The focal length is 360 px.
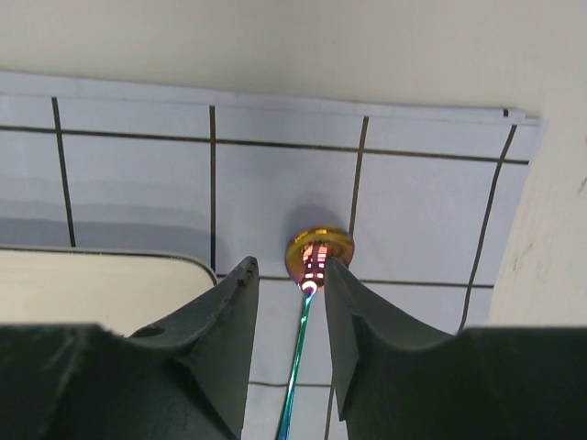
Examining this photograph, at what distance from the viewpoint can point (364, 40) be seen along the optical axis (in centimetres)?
18.5

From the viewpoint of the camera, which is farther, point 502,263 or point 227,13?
point 502,263

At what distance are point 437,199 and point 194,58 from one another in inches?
6.20

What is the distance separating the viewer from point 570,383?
0.03 meters

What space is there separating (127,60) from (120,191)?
0.07m

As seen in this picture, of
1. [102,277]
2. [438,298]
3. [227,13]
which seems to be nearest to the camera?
[227,13]

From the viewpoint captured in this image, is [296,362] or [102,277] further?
[296,362]

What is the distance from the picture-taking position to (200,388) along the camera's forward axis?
5.8cm

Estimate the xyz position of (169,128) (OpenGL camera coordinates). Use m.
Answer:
(-0.069, 0.051, -0.194)

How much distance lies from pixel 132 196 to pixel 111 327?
0.09 metres

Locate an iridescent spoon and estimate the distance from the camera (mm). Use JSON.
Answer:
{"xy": [318, 253], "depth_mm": 198}

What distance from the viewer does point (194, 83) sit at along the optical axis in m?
0.19

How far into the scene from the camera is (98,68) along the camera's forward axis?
184 mm

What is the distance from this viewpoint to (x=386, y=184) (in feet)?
0.69

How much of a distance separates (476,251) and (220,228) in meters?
0.16

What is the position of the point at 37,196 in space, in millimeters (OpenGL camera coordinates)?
(-148, 15, -202)

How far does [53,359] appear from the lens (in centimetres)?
3.2

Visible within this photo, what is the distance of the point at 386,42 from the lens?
186 mm
